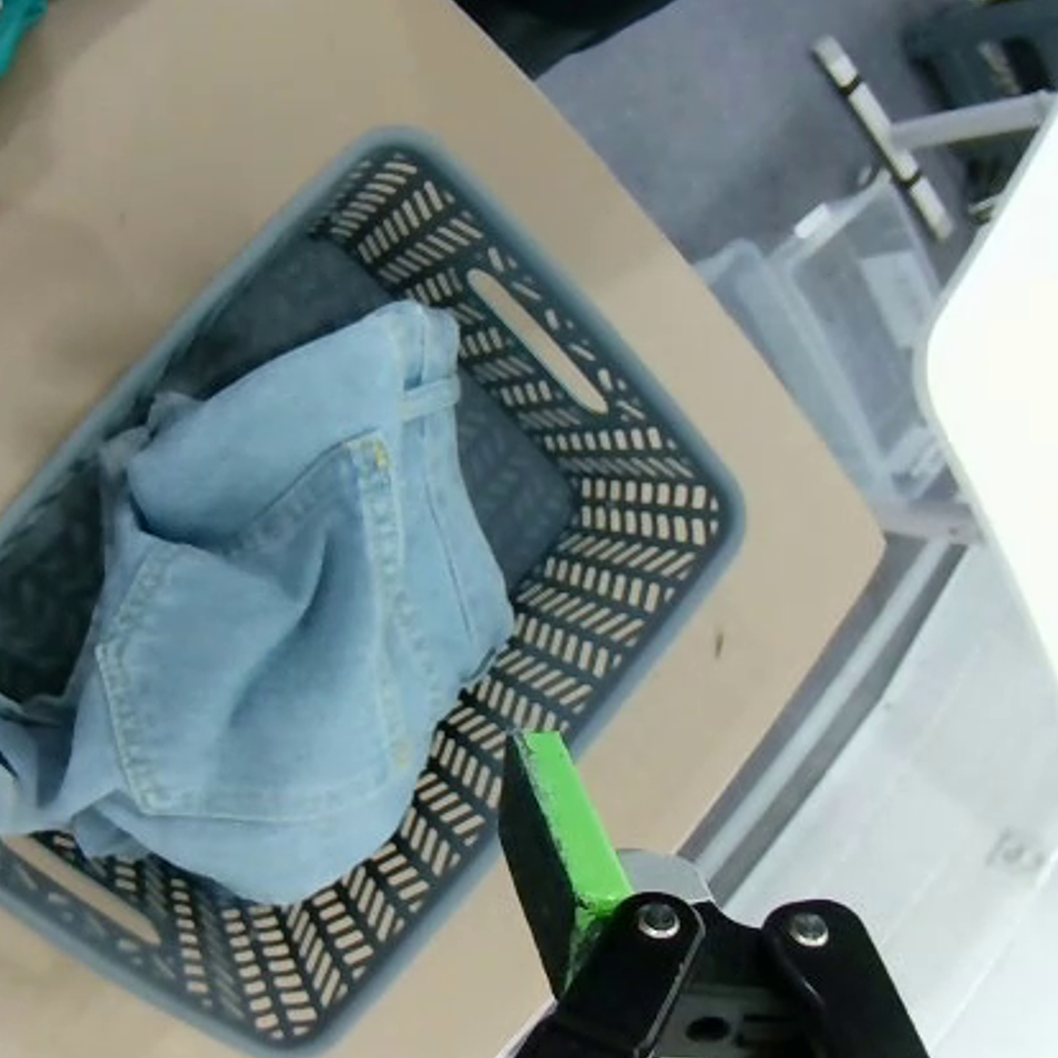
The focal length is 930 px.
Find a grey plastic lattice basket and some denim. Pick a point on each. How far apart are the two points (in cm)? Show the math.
Grey plastic lattice basket: at (272, 977), depth ≈ 36.7 cm
Denim: at (305, 594), depth ≈ 30.8 cm
Difference in the image plane ≈ 17.1 cm
Depth difference = 36.7 - 30.8 = 5.9 cm
Distance = √(difference in the image plane² + depth difference²) = √(17.1² + 5.9²) = 18.1 cm
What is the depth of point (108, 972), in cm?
29.1
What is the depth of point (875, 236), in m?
1.51
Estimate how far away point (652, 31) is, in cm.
137.6
